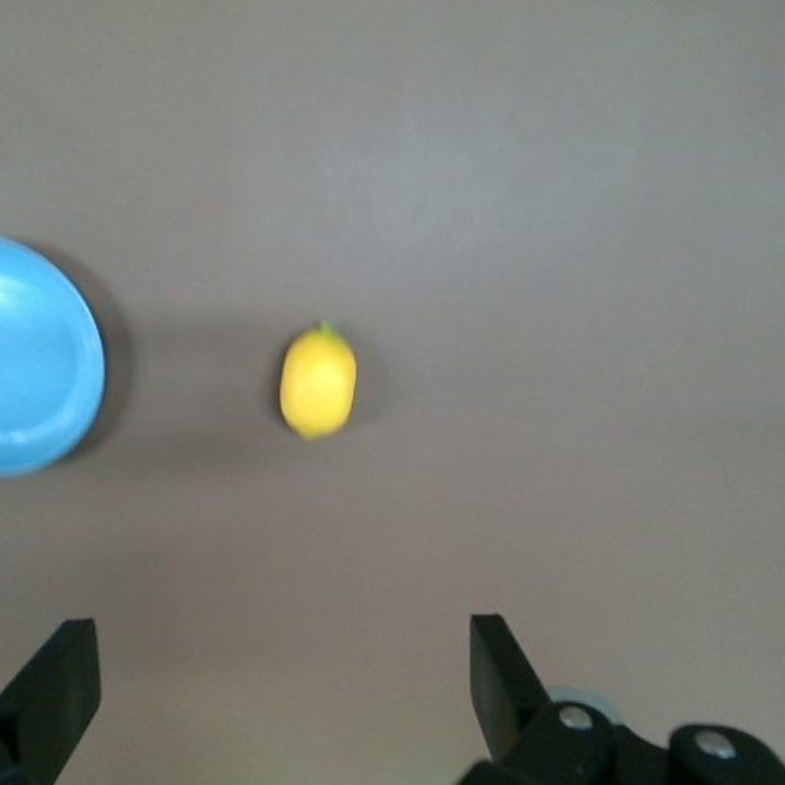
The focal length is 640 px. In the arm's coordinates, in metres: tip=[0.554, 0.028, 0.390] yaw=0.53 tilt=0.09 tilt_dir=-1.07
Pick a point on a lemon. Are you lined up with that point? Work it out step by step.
Lemon: at (318, 380)
Going straight down, the gripper lands at: (310, 383)
Gap right in the picture ≈ 0.006 m
Gap up in the picture ≈ 0.002 m
Picture right, in the arm's axes = (cos(yaw), sin(yaw)) = (cos(0.53), sin(0.53)) = (0.863, 0.506)
Picture up, in the arm's axes = (-sin(yaw), cos(yaw)) = (-0.506, 0.863)
Move = gap right × picture right + gap up × picture up = 0.006 × (0.863, 0.506) + 0.002 × (-0.506, 0.863) = (0.004, 0.005) m
Goal = tip + move = (0.554, 0.028) + (0.004, 0.005) = (0.558, 0.033) m
Length of the move = √(0.004² + 0.005²) = 0.006 m
Lined up (within 0.02 m)? 0.006 < 0.02, so yes
